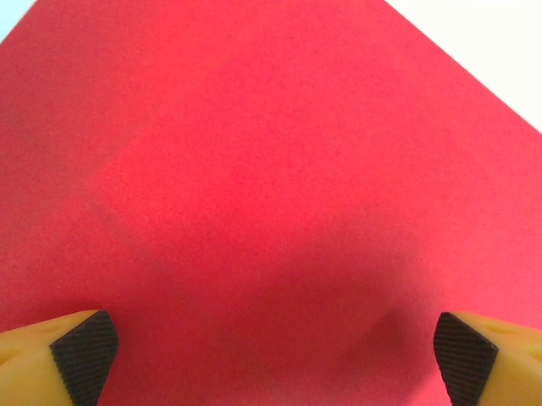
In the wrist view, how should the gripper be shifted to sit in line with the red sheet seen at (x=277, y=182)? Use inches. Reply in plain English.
Relative to where the gripper currently aims, the red sheet lies 0.0 inches to the right and 1.3 inches up.

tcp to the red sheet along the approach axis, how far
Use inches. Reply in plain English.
The fingertips would draw even with the red sheet after a forward move of 1.0 inches.

